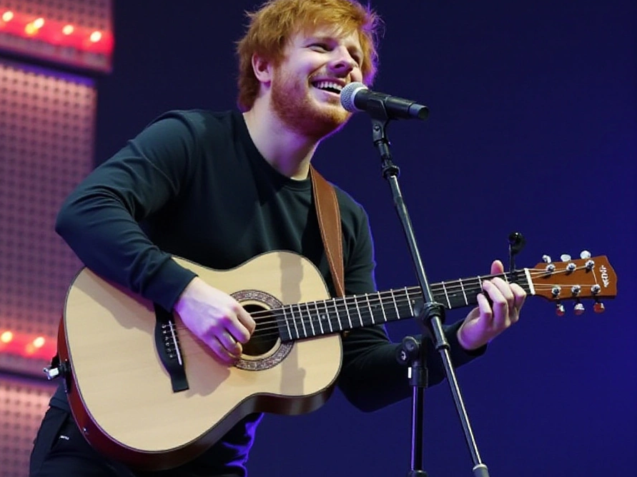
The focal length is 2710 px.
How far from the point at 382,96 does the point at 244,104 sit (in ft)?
4.54

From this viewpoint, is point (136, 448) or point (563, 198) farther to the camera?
point (563, 198)

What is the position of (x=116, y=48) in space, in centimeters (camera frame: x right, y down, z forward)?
(-78, -74, 1053)

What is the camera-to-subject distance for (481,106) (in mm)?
11558

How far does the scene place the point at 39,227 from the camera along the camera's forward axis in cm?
950

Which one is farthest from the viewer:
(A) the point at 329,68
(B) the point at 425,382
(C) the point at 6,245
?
(C) the point at 6,245

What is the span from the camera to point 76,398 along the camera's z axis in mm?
6127

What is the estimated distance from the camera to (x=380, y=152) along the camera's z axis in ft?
19.7

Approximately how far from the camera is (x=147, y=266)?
20.3 feet

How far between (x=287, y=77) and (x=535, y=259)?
4139 mm

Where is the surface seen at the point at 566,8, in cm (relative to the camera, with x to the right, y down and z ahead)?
(107, -99, 1172)

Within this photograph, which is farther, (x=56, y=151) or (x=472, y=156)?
(x=472, y=156)

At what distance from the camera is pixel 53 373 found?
20.4ft

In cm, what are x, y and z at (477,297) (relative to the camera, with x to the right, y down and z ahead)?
(36, 13, 615)

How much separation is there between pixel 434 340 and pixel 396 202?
1.26 ft

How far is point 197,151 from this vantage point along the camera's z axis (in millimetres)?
6718

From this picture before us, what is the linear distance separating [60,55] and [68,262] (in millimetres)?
735

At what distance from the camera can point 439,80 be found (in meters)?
11.6

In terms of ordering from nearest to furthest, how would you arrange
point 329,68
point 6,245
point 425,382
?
point 425,382 → point 329,68 → point 6,245

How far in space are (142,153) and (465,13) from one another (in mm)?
5388

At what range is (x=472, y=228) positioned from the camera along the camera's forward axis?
36.9ft

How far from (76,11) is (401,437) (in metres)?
2.19

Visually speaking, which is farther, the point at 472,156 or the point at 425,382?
the point at 472,156
